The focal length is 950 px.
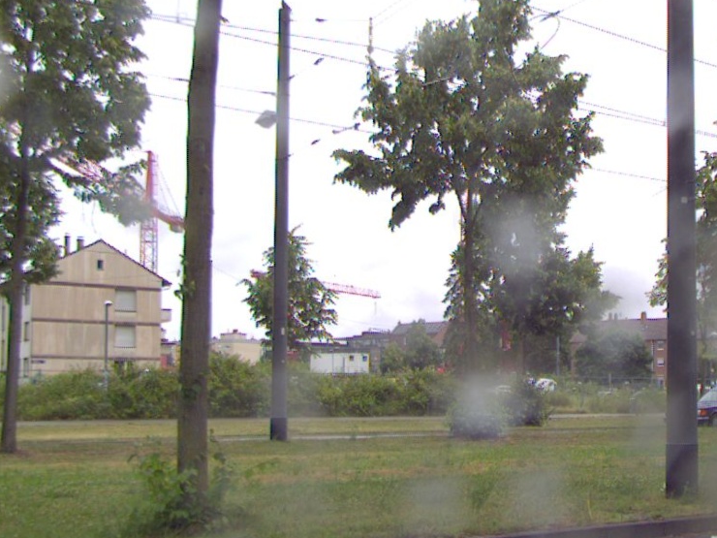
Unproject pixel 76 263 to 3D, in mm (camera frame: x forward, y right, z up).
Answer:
(79314, -21924, 235)

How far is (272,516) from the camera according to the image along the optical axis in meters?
7.97

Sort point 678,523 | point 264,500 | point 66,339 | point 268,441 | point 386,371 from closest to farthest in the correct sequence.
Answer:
point 678,523, point 264,500, point 268,441, point 386,371, point 66,339

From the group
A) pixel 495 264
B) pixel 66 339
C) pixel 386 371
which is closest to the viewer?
pixel 495 264

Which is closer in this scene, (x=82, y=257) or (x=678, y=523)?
(x=678, y=523)

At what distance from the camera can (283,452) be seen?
15307 millimetres

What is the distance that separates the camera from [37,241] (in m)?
29.5

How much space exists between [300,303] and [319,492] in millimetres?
23614

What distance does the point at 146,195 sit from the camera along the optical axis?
18831 mm

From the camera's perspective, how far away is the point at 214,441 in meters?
7.94

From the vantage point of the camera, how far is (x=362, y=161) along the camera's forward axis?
2286 cm

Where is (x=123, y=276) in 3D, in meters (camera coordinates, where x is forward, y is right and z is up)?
(80.92, -18.73, -0.74)

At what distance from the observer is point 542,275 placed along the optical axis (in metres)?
36.9

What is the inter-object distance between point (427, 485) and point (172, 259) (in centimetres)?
417

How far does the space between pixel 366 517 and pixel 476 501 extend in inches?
55.0

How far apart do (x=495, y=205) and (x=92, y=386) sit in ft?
70.8

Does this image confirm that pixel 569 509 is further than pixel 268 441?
No

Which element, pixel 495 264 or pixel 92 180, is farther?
pixel 495 264

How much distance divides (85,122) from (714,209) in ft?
62.1

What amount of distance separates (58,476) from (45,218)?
1983 centimetres

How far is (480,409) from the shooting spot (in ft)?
71.4

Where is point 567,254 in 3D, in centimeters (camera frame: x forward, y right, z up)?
(3676, 818, 55)

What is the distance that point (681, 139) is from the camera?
32.3 ft
